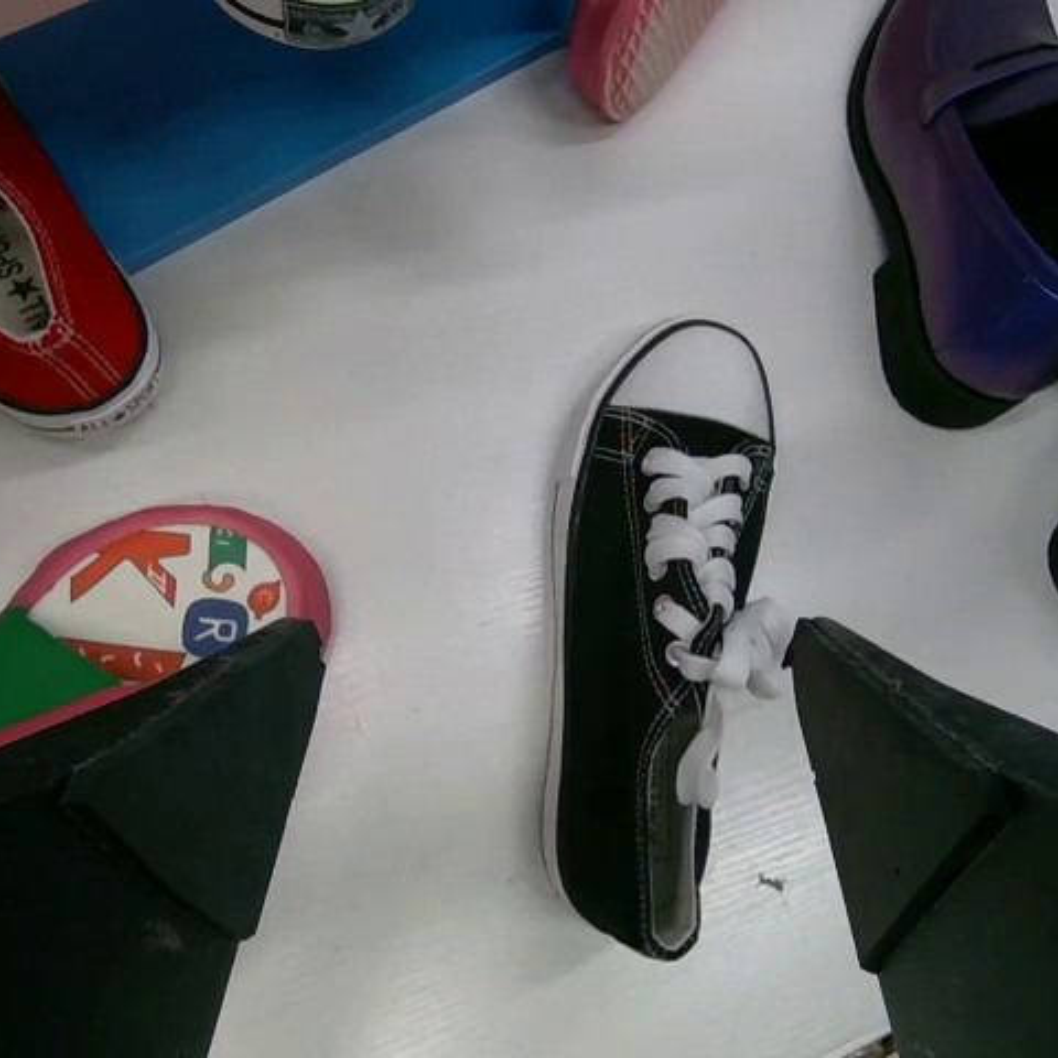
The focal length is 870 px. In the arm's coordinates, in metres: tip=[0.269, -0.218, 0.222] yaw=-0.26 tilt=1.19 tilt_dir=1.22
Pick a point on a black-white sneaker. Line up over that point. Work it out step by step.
Black-white sneaker: at (660, 664)
Where the gripper would land: (452, 726)
Offset right in the image ≈ 0.067 m
Offset up in the image ≈ 0.018 m
Image right, in the arm's axes = (cos(yaw), sin(yaw)) = (cos(-0.26), sin(-0.26)) = (0.966, -0.257)
Image up, in the arm's axes = (-sin(yaw), cos(yaw)) = (0.257, 0.966)
Move = offset right × image right + offset up × image up = 0.067 × (0.966, -0.257) + 0.018 × (0.257, 0.966) = (0.069, 0.000) m
New position = tip + move = (0.269, -0.218) + (0.069, 0.000) = (0.338, -0.218) m
Length of the move = √(0.069² + 0.000²) = 0.069 m
Lined up already (within 0.02 m)? 0.069 ≥ 0.02, so no
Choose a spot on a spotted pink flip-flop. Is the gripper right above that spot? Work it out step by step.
Spotted pink flip-flop: at (144, 607)
Where the gripper would land: (452, 726)
Offset right in the image ≈ -0.112 m
Offset up in the image ≈ 0.036 m
Image right, in the arm's axes = (cos(yaw), sin(yaw)) = (cos(-0.26), sin(-0.26)) = (0.966, -0.257)
Image up, in the arm's axes = (-sin(yaw), cos(yaw)) = (0.257, 0.966)
Move = offset right × image right + offset up × image up = -0.112 × (0.966, -0.257) + 0.036 × (0.257, 0.966) = (-0.099, 0.064) m
New position = tip + move = (0.269, -0.218) + (-0.099, 0.064) = (0.170, -0.154) m
Length of the move = √((-0.099)² + 0.064²) = 0.118 m
Lined up (within 0.02 m)? 0.118 ≥ 0.02, so no
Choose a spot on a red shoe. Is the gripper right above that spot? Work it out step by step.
Red shoe: at (9, 265)
Where the gripper would land: (452, 726)
Offset right in the image ≈ -0.159 m
Offset up in the image ≈ 0.142 m
Image right, in the arm's axes = (cos(yaw), sin(yaw)) = (cos(-0.26), sin(-0.26)) = (0.966, -0.257)
Image up, in the arm's axes = (-sin(yaw), cos(yaw)) = (0.257, 0.966)
Move = offset right × image right + offset up × image up = -0.159 × (0.966, -0.257) + 0.142 × (0.257, 0.966) = (-0.117, 0.178) m
New position = tip + move = (0.269, -0.218) + (-0.117, 0.178) = (0.152, -0.040) m
Length of the move = √((-0.117)² + 0.178²) = 0.213 m
Lined up (within 0.02 m)? 0.213 ≥ 0.02, so no
